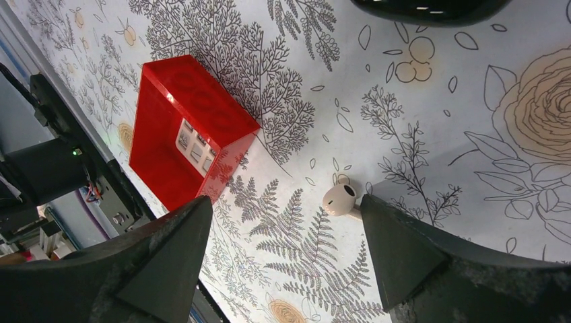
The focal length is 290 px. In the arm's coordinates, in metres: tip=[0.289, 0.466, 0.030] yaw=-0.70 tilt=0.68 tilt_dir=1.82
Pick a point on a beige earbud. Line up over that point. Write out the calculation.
Beige earbud: pixel (339, 198)
Spot straight below the gripper: (310, 179)
Gap right in the image ≈ 0.024 m
Gap up in the image ≈ 0.002 m
Image right, in the arm's axes = (cos(yaw), sin(yaw)) = (cos(-0.70), sin(-0.70)) = (0.765, -0.644)
Image up, in the arm's axes = (-sin(yaw), cos(yaw)) = (0.644, 0.765)
Move = gap right * image right + gap up * image up = 0.024 * (0.765, -0.644) + 0.002 * (0.644, 0.765) = (0.020, -0.014) m
Target = tip + move = (0.289, 0.466) + (0.020, -0.014) = (0.309, 0.452) m
Distance to move = sqrt(0.020^2 + (-0.014)^2) = 0.024 m
Already lined up (within 0.02 m)? 0.024 >= 0.02, so no
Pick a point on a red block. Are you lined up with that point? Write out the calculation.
Red block: pixel (183, 95)
Spot straight below the gripper: (310, 179)
Gap right in the image ≈ -0.062 m
Gap up in the image ≈ 0.047 m
Image right, in the arm's axes = (cos(yaw), sin(yaw)) = (cos(-0.70), sin(-0.70)) = (0.765, -0.644)
Image up, in the arm's axes = (-sin(yaw), cos(yaw)) = (0.644, 0.765)
Move = gap right * image right + gap up * image up = -0.062 * (0.765, -0.644) + 0.047 * (0.644, 0.765) = (-0.017, 0.076) m
Target = tip + move = (0.289, 0.466) + (-0.017, 0.076) = (0.272, 0.542) m
Distance to move = sqrt((-0.017)^2 + 0.076^2) = 0.078 m
Lined up (within 0.02 m)? 0.078 >= 0.02, so no
